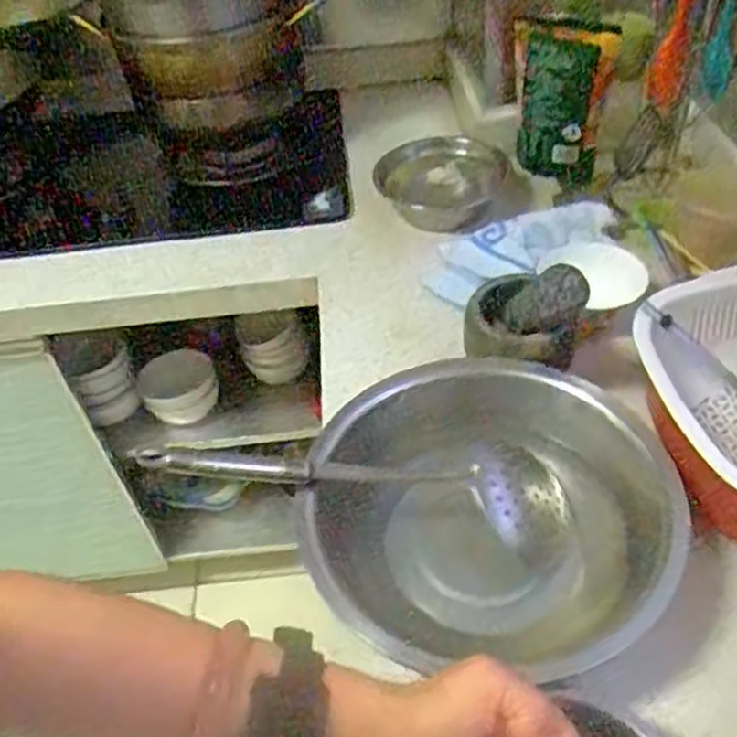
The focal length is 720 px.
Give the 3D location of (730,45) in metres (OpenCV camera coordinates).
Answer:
(0.399, -0.356, 0.794)

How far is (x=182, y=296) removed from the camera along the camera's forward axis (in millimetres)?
880

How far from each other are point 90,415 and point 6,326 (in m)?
0.278

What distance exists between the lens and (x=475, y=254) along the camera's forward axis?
0.842m

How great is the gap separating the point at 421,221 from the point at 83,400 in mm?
606

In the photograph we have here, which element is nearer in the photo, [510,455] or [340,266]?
[510,455]

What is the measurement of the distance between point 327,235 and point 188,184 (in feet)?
1.199

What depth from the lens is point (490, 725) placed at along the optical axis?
0.340 m

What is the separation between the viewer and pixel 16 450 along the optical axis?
1.145 m

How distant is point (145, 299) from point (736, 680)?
2.351ft

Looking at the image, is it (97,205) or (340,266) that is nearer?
(340,266)

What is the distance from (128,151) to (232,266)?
0.384 m

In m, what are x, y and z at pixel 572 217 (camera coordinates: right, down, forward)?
(0.243, -0.180, 0.854)

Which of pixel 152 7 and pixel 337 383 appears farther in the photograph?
pixel 152 7

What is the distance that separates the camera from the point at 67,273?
91.8 cm

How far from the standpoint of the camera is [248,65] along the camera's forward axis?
3.224 feet

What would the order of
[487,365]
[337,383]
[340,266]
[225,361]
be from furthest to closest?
[225,361] → [340,266] → [337,383] → [487,365]

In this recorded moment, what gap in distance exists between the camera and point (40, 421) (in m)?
1.126

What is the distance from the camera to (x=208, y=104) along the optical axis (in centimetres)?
102.2

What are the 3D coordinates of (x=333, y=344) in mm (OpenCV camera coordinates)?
(-40, -27, 811)

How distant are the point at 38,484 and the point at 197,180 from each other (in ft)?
1.834

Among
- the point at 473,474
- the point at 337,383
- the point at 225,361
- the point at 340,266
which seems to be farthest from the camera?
the point at 225,361

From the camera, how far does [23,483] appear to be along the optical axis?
1.172 metres
